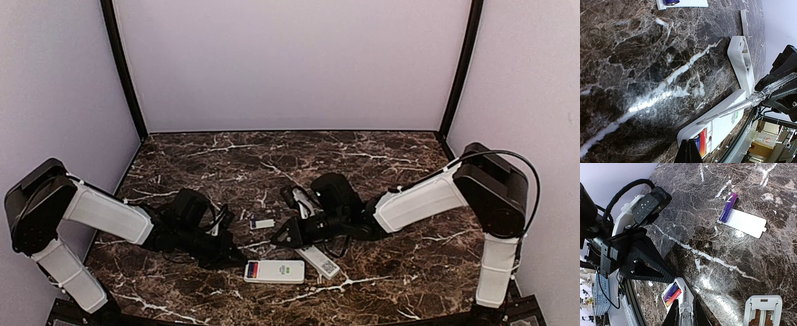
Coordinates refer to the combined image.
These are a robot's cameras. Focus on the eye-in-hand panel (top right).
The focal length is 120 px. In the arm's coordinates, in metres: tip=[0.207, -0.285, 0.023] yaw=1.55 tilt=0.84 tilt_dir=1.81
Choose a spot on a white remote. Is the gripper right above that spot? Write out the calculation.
White remote: pixel (725, 122)
Going straight down, the gripper lands at: (678, 137)
Offset right in the image ≈ 0.063 m
Offset up in the image ≈ -0.007 m (measured parallel to the ground, though from here the point appears above the landing spot)
Image right, in the arm's axes = (cos(yaw), sin(yaw)) = (cos(1.55), sin(1.55)) = (0.021, 1.000)
Image up, in the arm's axes = (-sin(yaw), cos(yaw)) = (-1.000, 0.021)
Move = offset right · image right + offset up · image up = 0.063 · (0.021, 1.000) + (-0.007) · (-1.000, 0.021) = (0.008, 0.063) m
New position = tip + move = (0.207, -0.285) + (0.008, 0.063) = (0.215, -0.222) m
Length of the move = √(0.008² + 0.063²) = 0.064 m
Lined up (within 0.02 m)? 0.064 ≥ 0.02, so no
